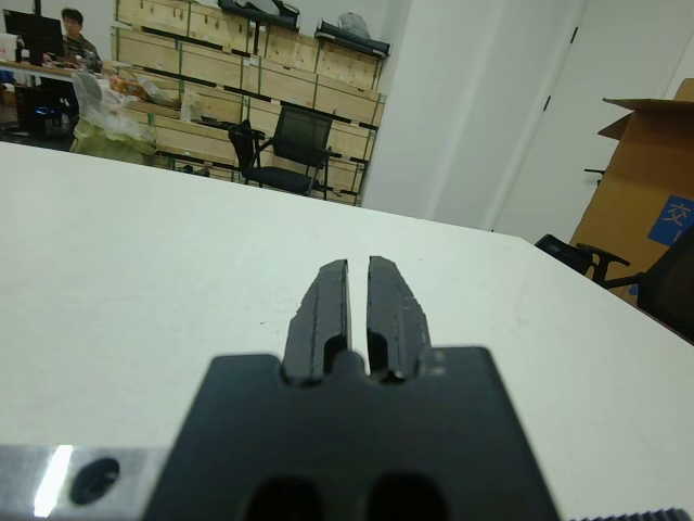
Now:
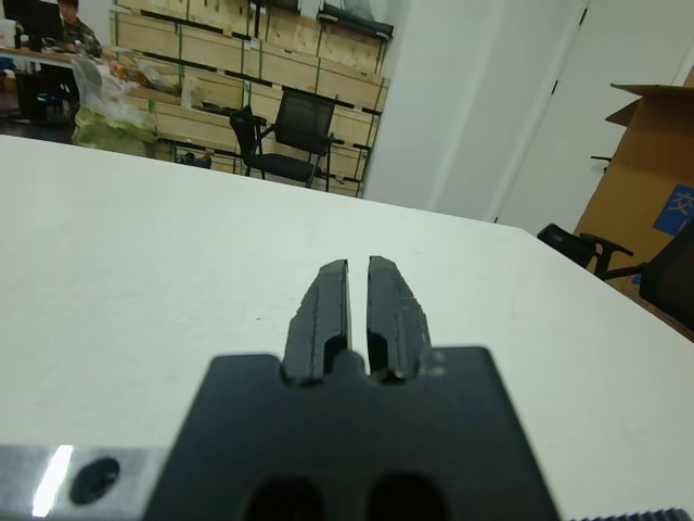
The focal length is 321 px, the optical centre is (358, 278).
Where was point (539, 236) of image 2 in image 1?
[537, 245]
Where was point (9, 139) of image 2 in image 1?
[8, 146]
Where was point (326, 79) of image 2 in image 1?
[324, 95]
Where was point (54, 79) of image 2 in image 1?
[54, 93]
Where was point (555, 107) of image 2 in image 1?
[548, 122]
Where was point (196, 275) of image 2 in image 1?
[195, 278]
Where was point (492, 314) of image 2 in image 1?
[496, 319]
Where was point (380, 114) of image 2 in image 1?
[376, 129]
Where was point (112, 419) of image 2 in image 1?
[105, 424]
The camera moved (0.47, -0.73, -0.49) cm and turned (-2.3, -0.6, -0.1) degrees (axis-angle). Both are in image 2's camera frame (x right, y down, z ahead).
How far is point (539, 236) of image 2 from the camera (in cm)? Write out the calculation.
Same point in image 1: (537, 245)
Lens distortion: small
Without the rotation = (537, 245) rotated by (2.3, 0.6, 0.1) degrees = (542, 232)
Shift in y = 232 - 236 = -4 px, too small to triangulate
Estimated depth: about 109.1 cm
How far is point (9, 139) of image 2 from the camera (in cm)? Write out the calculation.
Same point in image 1: (8, 146)
Lens distortion: too large to triangulate
Estimated depth: about 44.5 cm
